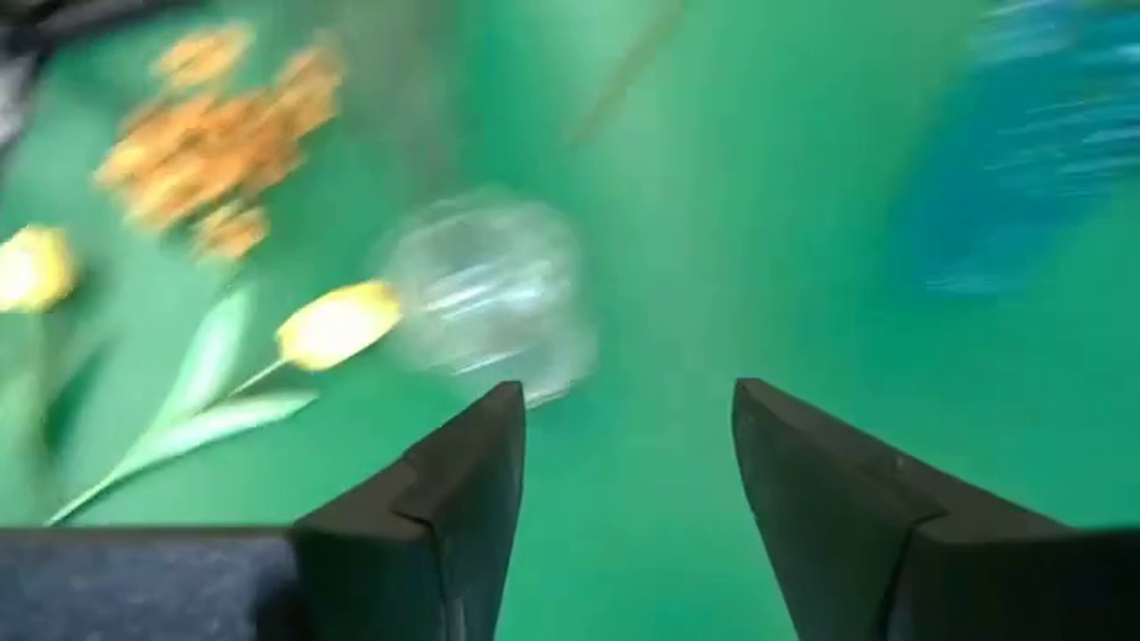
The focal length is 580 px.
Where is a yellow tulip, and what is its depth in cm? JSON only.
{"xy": [350, 317], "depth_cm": 27.9}
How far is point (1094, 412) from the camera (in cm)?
21.8
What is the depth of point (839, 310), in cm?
25.9
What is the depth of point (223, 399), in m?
0.307
